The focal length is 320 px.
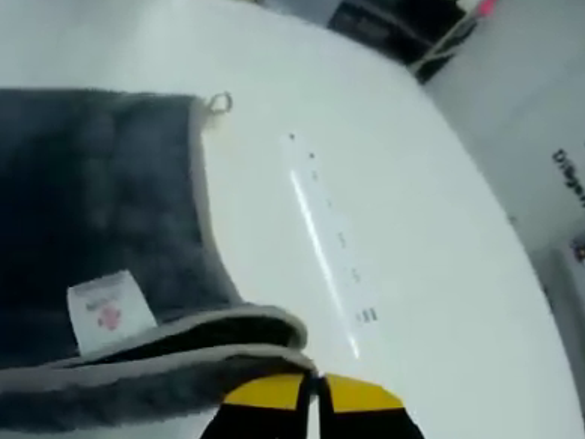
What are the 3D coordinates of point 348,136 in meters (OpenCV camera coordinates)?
(0.079, -0.121, 0.445)

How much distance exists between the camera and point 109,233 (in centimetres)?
19.5

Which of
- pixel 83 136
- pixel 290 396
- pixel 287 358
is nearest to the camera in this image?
pixel 290 396

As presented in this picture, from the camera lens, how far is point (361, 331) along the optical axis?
10.59 inches

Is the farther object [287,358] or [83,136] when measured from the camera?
[83,136]

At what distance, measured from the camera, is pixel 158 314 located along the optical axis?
0.185 meters

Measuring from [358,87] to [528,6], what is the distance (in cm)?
233.0

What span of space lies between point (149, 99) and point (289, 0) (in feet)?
7.764

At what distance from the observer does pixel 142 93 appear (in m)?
0.291

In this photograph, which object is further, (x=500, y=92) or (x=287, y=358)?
(x=500, y=92)

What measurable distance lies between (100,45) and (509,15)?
8.859 feet

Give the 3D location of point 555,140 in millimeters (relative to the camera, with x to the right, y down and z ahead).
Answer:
(1859, -587, 1649)

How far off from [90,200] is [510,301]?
0.602 m

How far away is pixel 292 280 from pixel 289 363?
157 mm

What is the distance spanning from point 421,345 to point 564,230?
2199 millimetres

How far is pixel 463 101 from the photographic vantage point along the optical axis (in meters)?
2.170

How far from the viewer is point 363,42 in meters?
2.080

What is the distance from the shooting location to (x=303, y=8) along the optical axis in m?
1.976

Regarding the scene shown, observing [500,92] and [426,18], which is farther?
[426,18]

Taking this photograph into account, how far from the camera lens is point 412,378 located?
26.5cm

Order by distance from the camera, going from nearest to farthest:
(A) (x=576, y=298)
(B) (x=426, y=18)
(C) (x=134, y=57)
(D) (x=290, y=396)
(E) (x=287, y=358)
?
1. (D) (x=290, y=396)
2. (E) (x=287, y=358)
3. (C) (x=134, y=57)
4. (A) (x=576, y=298)
5. (B) (x=426, y=18)

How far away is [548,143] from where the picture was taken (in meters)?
1.700

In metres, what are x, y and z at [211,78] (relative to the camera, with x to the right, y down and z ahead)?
(-0.103, -0.177, 0.366)
